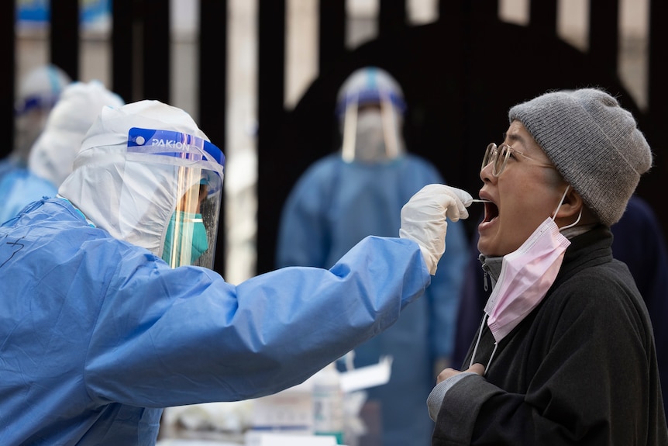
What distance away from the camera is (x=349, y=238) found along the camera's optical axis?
8812 mm

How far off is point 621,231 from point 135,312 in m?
3.51

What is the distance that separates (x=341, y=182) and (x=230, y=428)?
11.1 feet

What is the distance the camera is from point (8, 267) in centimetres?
353

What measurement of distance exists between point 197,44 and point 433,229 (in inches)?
223

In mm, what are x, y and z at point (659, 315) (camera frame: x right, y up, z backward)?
(1158, -328, -6531)

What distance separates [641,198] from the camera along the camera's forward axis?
356 inches

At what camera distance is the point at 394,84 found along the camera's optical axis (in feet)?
30.0

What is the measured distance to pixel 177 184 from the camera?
389cm

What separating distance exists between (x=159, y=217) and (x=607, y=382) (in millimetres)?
1107

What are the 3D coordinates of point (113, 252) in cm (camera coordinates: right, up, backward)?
(-42, -6, -351)

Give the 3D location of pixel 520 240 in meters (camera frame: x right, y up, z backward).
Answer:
(0.38, -0.03, -3.71)

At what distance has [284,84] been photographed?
30.1ft

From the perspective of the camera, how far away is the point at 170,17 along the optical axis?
9187 millimetres

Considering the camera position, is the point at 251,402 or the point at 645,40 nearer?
the point at 251,402

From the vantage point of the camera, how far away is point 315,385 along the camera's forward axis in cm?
555

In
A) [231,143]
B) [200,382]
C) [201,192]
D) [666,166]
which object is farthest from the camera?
[231,143]

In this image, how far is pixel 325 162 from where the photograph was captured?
9.16 metres

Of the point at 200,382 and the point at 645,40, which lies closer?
the point at 200,382

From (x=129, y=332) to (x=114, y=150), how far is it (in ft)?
2.07

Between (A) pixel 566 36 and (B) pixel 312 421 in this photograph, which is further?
(A) pixel 566 36

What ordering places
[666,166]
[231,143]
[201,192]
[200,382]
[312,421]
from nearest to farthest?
1. [200,382]
2. [201,192]
3. [312,421]
4. [666,166]
5. [231,143]

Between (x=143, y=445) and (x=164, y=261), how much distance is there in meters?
0.38
